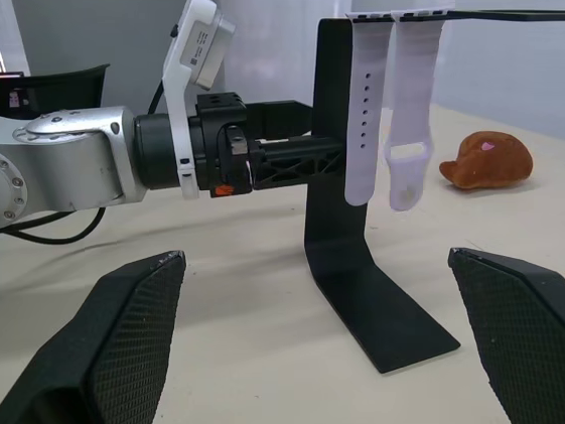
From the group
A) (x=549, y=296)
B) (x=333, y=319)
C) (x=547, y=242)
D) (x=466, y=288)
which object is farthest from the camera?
(x=547, y=242)

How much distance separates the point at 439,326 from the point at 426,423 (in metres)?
0.07

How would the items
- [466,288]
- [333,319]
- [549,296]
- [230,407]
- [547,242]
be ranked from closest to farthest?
[549,296] < [466,288] < [230,407] < [333,319] < [547,242]

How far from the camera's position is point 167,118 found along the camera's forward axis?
231 millimetres

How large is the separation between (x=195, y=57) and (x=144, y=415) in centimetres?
19.2

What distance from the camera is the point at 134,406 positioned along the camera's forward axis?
69 mm

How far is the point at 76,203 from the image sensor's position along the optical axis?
222 millimetres

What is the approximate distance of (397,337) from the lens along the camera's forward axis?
9.11 inches

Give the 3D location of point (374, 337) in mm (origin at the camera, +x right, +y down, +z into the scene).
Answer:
(54, 74, 233)

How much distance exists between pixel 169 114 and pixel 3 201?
0.10 metres

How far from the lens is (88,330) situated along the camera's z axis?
6.3 centimetres

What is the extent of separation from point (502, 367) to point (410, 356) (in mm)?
150

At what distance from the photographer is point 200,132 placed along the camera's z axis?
225 millimetres

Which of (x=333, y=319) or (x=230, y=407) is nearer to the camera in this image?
(x=230, y=407)

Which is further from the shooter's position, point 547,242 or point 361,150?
point 547,242

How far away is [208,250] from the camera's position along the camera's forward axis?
327 mm

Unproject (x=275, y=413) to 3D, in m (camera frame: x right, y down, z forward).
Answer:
(-0.003, 0.098, 0.191)

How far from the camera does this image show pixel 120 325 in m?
0.07

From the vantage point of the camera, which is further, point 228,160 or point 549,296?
point 228,160

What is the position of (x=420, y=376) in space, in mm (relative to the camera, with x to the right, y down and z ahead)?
(74, 88, 210)

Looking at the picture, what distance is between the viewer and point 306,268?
0.992 ft

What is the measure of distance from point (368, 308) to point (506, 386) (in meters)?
0.18

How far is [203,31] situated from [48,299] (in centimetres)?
20.6
